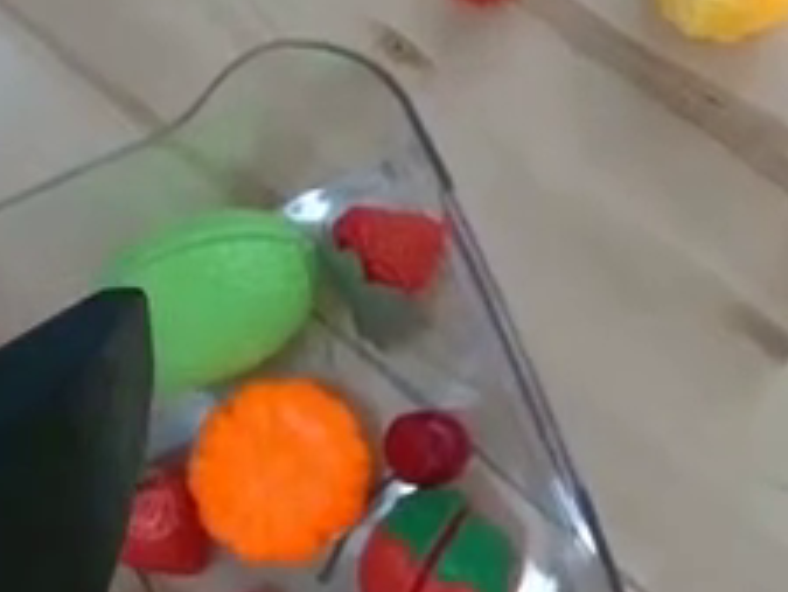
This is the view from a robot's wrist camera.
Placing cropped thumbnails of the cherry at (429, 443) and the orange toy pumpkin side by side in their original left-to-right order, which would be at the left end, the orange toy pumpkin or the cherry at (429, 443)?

the orange toy pumpkin

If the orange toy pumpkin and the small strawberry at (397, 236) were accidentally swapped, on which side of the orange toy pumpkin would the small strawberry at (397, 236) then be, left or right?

left

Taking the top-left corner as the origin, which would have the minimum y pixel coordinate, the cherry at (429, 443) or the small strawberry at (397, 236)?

the small strawberry

